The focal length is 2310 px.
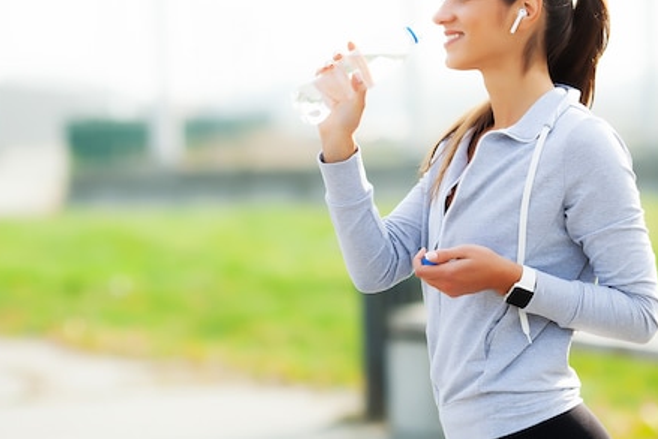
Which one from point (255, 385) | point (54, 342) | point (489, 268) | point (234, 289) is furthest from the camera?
point (234, 289)

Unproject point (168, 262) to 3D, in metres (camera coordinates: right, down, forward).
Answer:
(-1.82, 0.49, 26.19)

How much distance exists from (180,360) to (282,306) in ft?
13.3

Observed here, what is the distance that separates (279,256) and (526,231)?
73.0 feet

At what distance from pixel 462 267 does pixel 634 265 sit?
315mm

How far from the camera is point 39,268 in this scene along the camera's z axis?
26109mm

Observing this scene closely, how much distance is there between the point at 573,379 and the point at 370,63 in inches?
27.2

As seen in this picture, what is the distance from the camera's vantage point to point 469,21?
3.87m

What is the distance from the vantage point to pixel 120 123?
41.9 m

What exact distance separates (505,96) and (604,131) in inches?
10.1

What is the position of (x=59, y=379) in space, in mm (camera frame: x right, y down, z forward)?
(-1846, 1097, 15825)

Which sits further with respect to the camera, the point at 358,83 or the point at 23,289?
the point at 23,289

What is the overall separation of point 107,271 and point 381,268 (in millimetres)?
21431

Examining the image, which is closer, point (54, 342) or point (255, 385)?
point (255, 385)

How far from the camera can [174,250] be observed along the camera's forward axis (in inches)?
1078

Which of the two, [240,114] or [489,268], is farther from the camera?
[240,114]

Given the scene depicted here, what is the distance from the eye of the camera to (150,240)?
28.6 m

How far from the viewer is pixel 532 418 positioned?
3.74 meters

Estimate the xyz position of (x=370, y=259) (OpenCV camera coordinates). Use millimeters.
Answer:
(75, 72, 4126)

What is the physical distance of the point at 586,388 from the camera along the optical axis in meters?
15.0

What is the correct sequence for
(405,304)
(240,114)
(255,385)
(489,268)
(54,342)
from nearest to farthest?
(489,268), (405,304), (255,385), (54,342), (240,114)

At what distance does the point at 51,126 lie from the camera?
48.1 m

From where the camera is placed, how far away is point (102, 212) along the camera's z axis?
37.5 m
